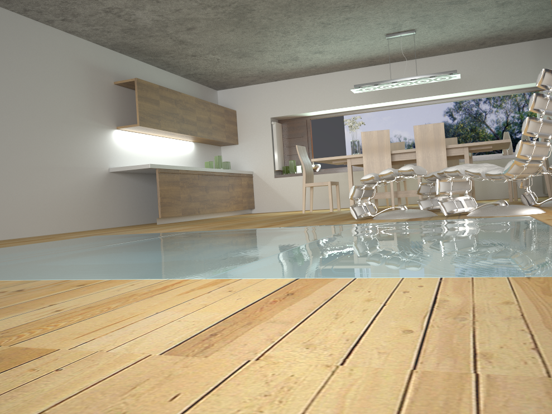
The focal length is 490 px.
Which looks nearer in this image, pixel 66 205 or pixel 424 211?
pixel 424 211

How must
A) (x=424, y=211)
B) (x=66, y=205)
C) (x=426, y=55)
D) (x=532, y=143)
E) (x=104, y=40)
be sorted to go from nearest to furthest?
(x=532, y=143)
(x=424, y=211)
(x=66, y=205)
(x=104, y=40)
(x=426, y=55)

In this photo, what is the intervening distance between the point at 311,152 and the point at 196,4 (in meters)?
4.47

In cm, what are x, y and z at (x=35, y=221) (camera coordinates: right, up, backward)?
(-265, -16, -548)

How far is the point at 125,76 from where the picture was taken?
7.05 meters

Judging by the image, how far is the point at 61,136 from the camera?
5.88 metres

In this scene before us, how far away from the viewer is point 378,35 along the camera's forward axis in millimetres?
6903

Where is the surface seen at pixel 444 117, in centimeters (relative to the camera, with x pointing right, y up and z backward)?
(294, 156, -856)

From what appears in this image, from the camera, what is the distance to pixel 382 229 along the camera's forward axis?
9.74 feet

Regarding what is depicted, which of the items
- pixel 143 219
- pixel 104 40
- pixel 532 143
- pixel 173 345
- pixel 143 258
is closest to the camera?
pixel 173 345

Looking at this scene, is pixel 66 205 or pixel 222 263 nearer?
pixel 222 263

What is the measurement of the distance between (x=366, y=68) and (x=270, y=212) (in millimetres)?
3064

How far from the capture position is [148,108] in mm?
6892

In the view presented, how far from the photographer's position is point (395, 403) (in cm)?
52

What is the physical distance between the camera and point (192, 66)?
7.84 m

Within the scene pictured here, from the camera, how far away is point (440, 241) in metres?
2.06

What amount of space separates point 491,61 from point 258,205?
15.5ft

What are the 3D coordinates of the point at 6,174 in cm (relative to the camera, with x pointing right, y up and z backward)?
(-280, 34, -517)

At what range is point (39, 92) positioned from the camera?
5602 millimetres

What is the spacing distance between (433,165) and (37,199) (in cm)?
461

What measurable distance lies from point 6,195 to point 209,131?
12.8 feet

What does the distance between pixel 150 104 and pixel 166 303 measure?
6231 millimetres

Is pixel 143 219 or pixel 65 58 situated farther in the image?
pixel 143 219
